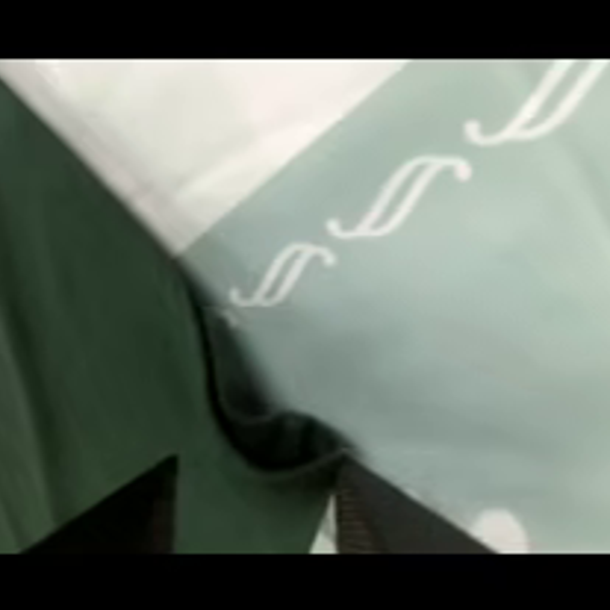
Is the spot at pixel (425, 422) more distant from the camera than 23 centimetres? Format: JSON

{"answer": false}

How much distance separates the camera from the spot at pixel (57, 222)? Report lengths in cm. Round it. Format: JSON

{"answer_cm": 20}

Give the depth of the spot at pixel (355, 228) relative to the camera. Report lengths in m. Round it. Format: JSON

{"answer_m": 0.15}

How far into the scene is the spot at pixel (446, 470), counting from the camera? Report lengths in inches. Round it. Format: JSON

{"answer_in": 7}

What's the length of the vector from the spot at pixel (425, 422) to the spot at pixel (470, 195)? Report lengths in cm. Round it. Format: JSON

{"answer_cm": 5}

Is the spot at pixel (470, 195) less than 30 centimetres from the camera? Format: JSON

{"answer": true}

